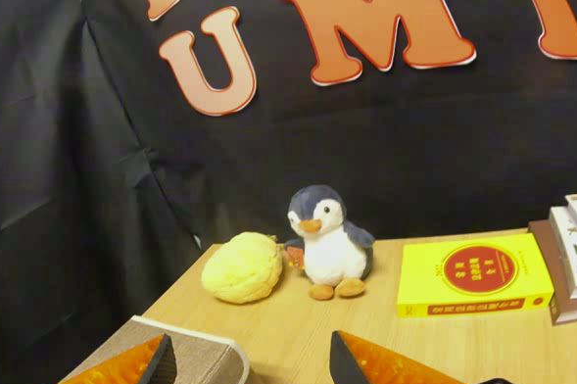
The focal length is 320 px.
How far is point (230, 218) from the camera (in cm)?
108.9
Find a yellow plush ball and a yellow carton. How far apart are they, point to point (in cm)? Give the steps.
Yellow plush ball: pixel (243, 266), depth ≈ 60.2 cm
Yellow carton: pixel (469, 276), depth ≈ 42.8 cm
Difference in the image plane ≈ 37.3 cm
Depth difference = 60.2 − 42.8 = 17.4 cm
Total distance = √(difference in the image plane² + depth difference²) = √(37.3² + 17.4²) = 41.2 cm
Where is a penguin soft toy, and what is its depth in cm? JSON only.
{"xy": [335, 245], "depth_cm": 55.6}
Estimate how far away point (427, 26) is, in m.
0.461
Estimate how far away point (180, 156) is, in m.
1.065
